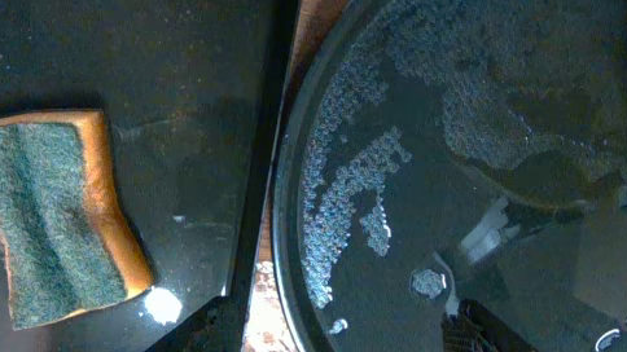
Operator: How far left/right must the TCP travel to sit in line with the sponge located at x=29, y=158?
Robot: The side-to-side move that centers the gripper on the sponge located at x=29, y=158 is 13.1 cm to the left.
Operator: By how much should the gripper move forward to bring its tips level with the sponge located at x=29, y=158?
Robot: Along the tool axis, the sponge located at x=29, y=158 sits beyond the tool tip by 8.8 cm.
